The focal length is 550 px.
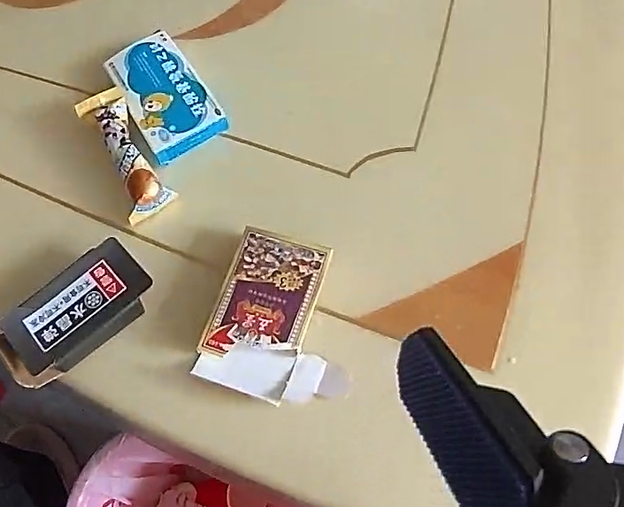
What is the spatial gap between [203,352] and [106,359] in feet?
0.237

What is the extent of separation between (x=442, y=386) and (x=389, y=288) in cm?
26.5

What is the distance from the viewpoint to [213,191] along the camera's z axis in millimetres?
389

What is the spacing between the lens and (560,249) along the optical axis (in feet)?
1.239

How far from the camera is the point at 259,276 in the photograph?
343 millimetres

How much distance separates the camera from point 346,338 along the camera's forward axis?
0.353 meters

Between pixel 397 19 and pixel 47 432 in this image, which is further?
pixel 47 432

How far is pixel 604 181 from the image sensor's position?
399 millimetres

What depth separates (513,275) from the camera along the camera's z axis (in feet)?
1.216

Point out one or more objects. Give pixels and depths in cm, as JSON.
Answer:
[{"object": "snack bar wrapper", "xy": [131, 165], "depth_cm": 36.2}, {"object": "blue medicine box", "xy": [166, 98], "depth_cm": 39.3}, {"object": "cream table", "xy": [498, 134], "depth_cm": 41.3}, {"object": "open dark red box", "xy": [268, 308], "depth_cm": 33.5}, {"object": "black box", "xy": [75, 317], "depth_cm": 32.1}]

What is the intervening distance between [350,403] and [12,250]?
269 millimetres

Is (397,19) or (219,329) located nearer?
(219,329)

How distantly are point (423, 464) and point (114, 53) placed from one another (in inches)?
16.34

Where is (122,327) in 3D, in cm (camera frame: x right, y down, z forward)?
(-12.2, 5.1, 34.1)

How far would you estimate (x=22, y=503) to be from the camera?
45.3 cm

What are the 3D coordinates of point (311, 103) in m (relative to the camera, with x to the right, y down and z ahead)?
(0.001, -0.117, 0.419)

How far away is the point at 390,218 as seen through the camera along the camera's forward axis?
384 mm

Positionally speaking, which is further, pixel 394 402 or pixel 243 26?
pixel 243 26
